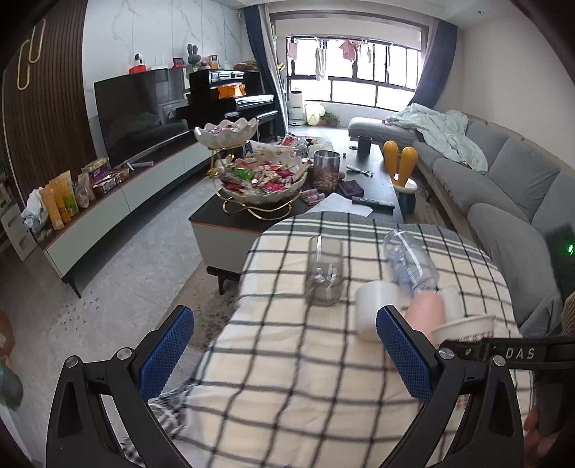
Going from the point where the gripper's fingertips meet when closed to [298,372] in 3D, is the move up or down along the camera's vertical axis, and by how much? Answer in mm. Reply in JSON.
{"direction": "down", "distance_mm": 126}

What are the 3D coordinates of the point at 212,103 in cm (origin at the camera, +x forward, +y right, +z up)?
(186.3, -74.6, 146.5)

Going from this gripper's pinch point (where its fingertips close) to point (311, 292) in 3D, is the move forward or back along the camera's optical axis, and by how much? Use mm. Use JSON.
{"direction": "forward", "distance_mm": 170}

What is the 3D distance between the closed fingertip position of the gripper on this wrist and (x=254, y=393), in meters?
0.177

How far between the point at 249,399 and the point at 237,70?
321.0cm

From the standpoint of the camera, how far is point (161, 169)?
4.558ft

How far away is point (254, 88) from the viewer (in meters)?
2.711

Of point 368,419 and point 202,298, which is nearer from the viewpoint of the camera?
point 368,419

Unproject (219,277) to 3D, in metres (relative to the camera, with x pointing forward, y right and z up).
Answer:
(0.891, -0.274, -0.138)

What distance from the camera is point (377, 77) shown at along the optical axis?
122.67 inches

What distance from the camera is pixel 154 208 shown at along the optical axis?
5.145 ft

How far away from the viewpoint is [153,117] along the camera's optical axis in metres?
1.447

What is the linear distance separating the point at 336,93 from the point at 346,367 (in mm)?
4751

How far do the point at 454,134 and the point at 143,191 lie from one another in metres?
2.758

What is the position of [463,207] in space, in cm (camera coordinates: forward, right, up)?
(91.2, 98.1, 20.2)

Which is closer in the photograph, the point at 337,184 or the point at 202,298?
the point at 337,184

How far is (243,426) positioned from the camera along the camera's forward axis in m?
0.189

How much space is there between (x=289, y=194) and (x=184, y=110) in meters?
2.009

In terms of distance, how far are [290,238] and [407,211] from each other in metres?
1.286

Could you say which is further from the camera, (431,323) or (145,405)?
(431,323)

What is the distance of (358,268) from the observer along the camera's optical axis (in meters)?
0.382

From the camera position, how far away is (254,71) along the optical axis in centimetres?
250.2

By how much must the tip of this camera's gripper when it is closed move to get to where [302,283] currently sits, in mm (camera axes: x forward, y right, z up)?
(229, 28, -29)

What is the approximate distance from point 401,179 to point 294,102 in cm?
373.7

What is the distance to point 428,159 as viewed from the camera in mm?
1463

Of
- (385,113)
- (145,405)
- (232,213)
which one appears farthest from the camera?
(385,113)

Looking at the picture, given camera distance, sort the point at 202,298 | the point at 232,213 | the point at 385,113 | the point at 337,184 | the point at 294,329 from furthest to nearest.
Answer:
the point at 385,113, the point at 202,298, the point at 337,184, the point at 232,213, the point at 294,329
